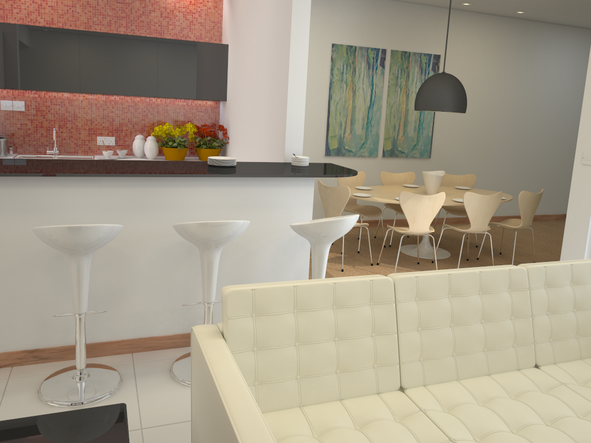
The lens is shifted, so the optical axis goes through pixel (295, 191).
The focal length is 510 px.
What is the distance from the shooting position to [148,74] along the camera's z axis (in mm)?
5728

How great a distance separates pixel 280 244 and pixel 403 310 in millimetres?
1457

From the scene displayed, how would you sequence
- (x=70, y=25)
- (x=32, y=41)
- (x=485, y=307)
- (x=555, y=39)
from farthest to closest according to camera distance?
(x=555, y=39), (x=70, y=25), (x=32, y=41), (x=485, y=307)

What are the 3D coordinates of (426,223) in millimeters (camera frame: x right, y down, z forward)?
(1344, 330, 5230)

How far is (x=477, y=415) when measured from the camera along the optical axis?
211 centimetres

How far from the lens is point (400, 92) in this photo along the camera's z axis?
7.28 m

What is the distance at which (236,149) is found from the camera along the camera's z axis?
568 cm

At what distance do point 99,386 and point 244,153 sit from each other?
2.93m

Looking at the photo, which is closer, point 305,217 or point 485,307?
point 485,307

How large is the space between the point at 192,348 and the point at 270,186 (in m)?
1.59

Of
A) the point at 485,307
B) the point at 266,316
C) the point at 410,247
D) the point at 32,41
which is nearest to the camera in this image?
the point at 266,316

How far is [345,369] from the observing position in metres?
2.19

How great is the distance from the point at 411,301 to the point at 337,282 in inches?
15.3

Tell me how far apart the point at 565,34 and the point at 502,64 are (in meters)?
1.31

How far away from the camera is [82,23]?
5726 mm

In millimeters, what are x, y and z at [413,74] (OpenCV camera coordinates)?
(1687, -1669, 7304)

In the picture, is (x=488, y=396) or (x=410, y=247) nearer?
(x=488, y=396)

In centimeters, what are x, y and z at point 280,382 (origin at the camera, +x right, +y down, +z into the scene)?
(-6, 78, 208)

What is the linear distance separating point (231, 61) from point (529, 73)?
495cm

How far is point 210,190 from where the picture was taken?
3389mm

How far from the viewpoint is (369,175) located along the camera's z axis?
7351 millimetres

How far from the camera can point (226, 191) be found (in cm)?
343

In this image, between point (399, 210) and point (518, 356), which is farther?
point (399, 210)
